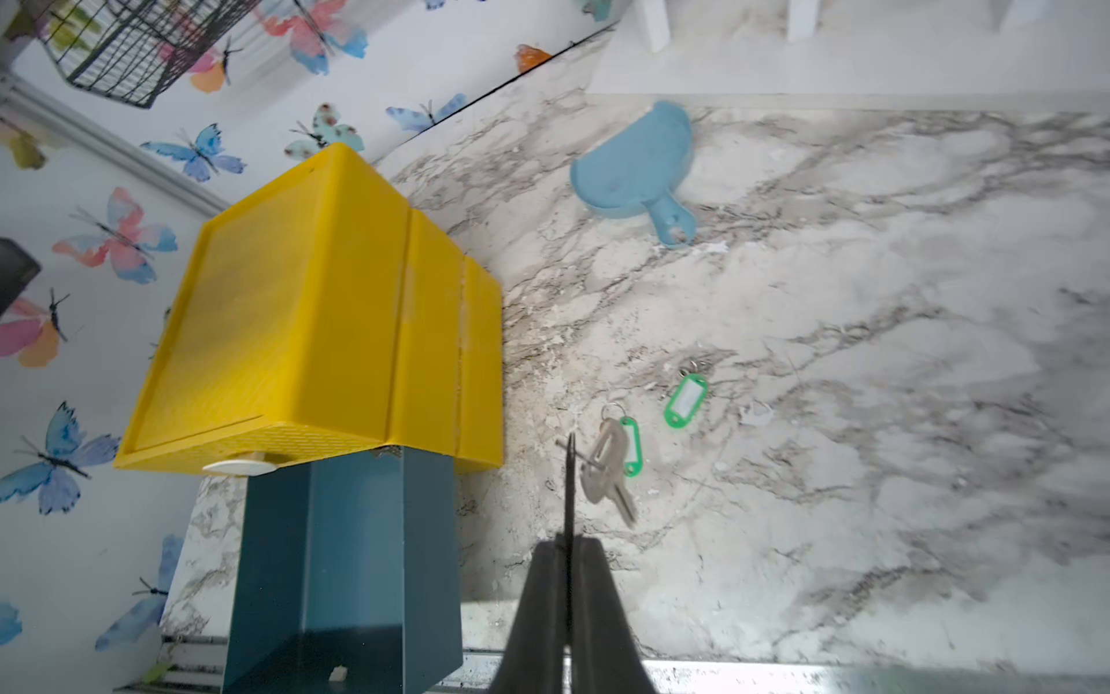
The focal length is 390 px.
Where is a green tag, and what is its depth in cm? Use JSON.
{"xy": [691, 391], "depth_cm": 33.8}
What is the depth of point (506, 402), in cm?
41.9
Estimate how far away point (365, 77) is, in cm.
61.6
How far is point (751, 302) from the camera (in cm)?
34.5
